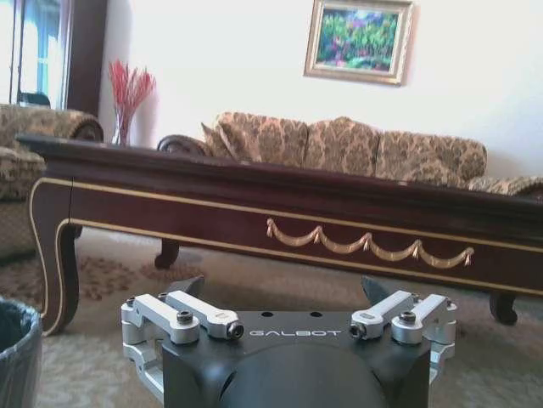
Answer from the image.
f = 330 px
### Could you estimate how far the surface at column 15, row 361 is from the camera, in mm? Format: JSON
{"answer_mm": 346}

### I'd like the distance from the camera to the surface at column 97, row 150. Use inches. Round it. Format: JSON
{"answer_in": 30}

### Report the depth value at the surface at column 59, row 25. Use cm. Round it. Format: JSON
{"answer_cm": 256}

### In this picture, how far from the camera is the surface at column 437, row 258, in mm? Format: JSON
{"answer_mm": 732}

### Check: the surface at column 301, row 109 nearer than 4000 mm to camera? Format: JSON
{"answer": true}

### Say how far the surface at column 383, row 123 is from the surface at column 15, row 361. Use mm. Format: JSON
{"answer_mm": 2806}

